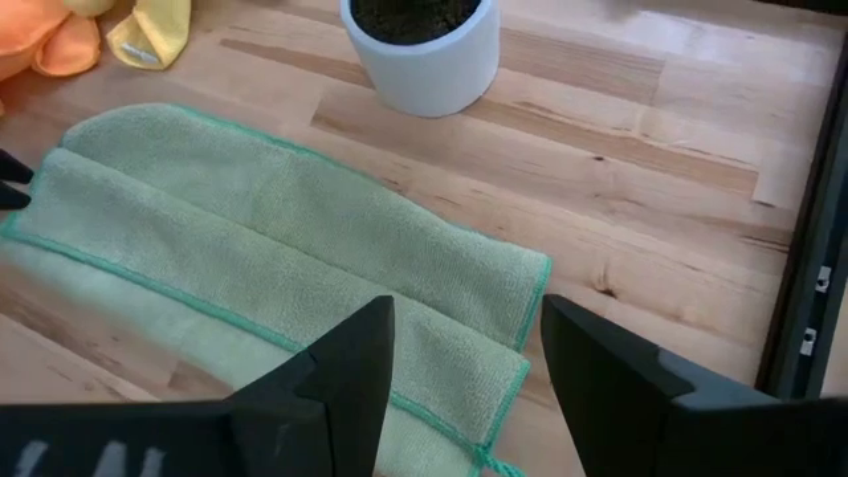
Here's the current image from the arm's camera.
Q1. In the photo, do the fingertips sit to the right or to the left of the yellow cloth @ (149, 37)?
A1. right

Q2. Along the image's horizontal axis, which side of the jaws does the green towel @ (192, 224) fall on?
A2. left

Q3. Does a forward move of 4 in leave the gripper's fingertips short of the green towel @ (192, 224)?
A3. yes

